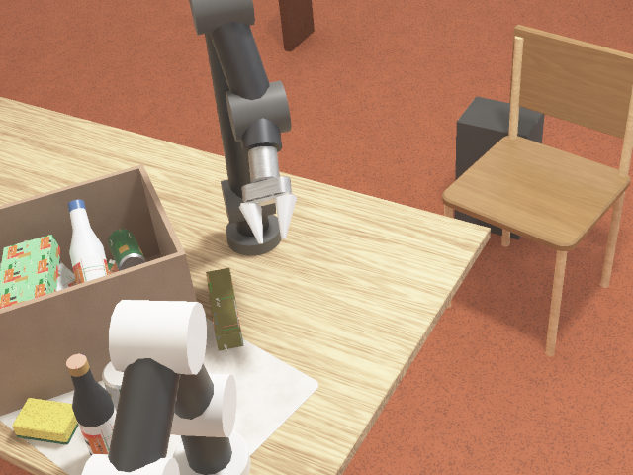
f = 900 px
Q1. Compute the depth of the bottle at (91, 407) in camera coordinates.
A1. Looks like 1.37 m.

Q2. Would you say the spot at pixel (146, 54) is behind the box at (29, 270), depth-wise, from the camera's view? True or false?
A2. True.

Q3. Please report the distance between the lens and the sponge at (45, 422).
A3. I'd say 1.51 m.

